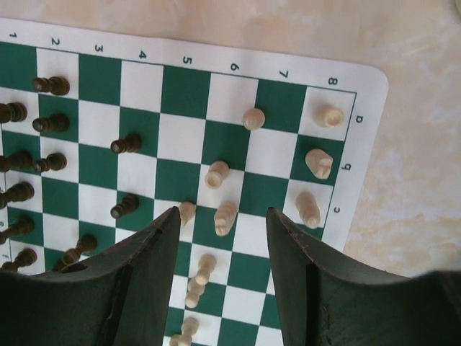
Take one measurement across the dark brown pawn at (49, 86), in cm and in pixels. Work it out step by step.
Actual span: about 2.7 cm
Edge pixels: (32, 86), (69, 86)
Span in the image = 69 - 32 = 37 px
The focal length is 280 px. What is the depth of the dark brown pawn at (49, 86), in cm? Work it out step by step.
Depth = focal length * actual span / span in the image = 280 * 2.7 / 37 = 20.4 cm
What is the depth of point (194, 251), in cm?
25.8
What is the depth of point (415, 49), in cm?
19.9
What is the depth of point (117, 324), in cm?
6.3
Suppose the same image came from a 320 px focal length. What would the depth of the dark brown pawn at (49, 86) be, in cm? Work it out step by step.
Depth = focal length * actual span / span in the image = 320 * 2.7 / 37 = 23.4 cm
